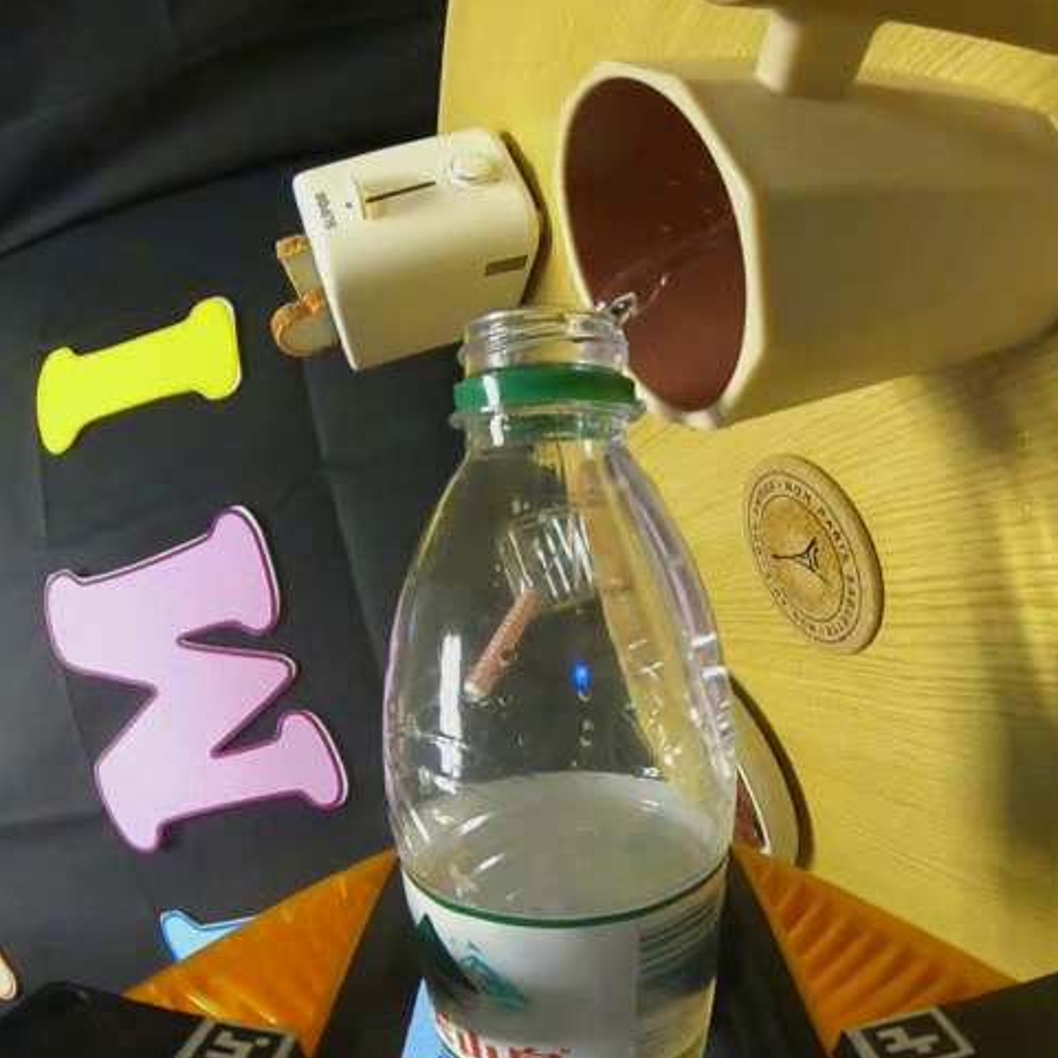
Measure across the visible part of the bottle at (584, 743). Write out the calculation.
Actual span ≈ 5.4 cm
Opposite edges: (386, 743), (731, 743)
Span in pixels = 731 - 386 = 345 px
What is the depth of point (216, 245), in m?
0.80
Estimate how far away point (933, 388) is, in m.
0.20
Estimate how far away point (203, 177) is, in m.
0.83
